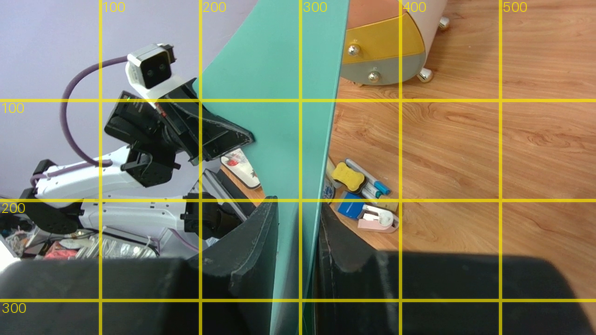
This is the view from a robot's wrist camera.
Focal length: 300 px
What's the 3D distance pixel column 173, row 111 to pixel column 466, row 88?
Just about 18.7 in.

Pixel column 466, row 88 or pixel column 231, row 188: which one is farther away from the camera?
It's pixel column 231, row 188.

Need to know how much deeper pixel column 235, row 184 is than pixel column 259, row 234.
It's 29.5 in farther away.

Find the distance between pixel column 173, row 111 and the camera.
Maybe 14.7 in.

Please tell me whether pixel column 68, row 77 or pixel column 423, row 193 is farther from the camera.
The farther one is pixel column 68, row 77.

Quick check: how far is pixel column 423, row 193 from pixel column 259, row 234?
About 17.8 in apart.

